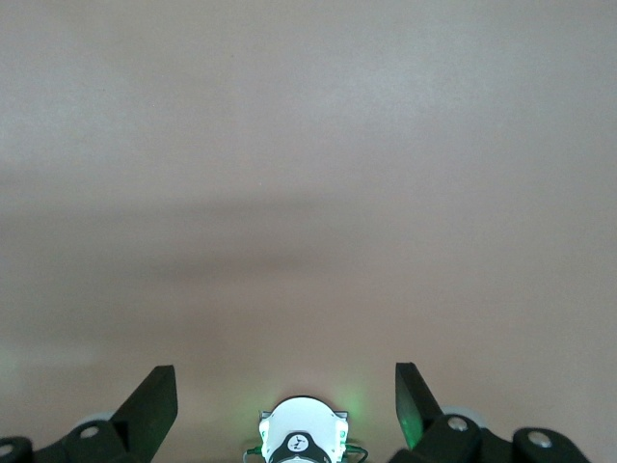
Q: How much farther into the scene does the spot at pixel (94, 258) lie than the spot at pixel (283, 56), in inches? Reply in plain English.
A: Just about 4.6 inches.
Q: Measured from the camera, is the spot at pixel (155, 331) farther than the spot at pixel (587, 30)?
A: Yes
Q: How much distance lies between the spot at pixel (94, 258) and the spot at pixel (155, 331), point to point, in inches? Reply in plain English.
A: I'd say 7.4 inches.
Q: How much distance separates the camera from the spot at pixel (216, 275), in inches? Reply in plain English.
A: 28.6 inches from the camera.
